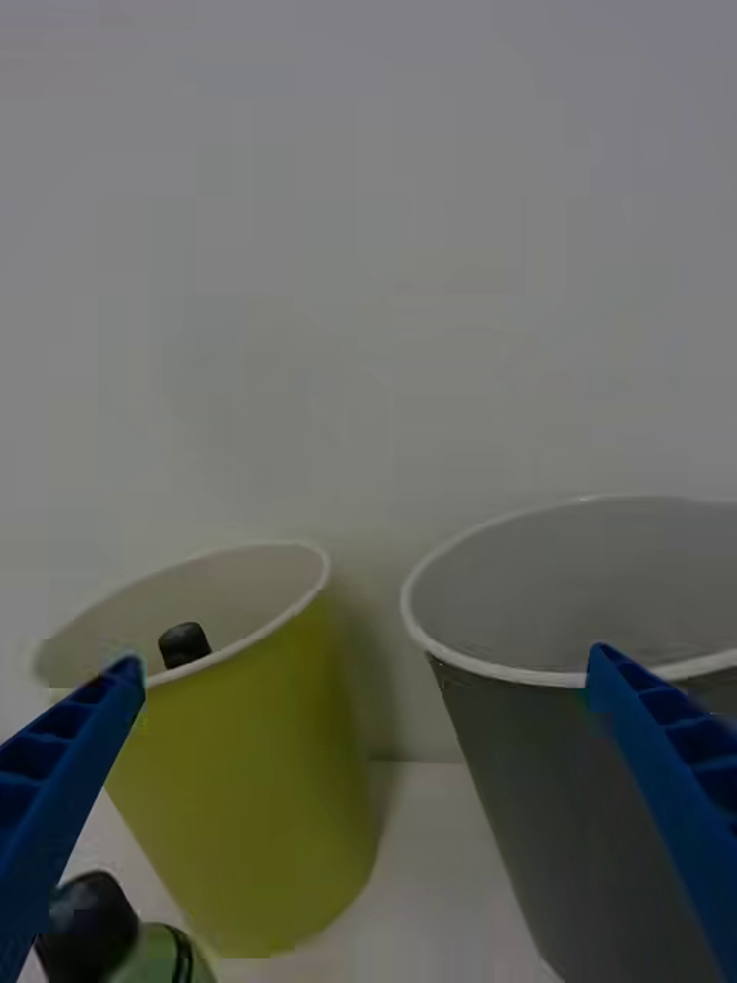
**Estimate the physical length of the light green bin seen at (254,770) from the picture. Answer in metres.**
0.282 m.

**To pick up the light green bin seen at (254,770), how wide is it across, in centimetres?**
16.5 cm.

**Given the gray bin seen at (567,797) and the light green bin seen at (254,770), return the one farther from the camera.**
The light green bin.

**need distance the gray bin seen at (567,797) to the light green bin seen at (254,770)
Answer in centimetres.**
18.1 cm.

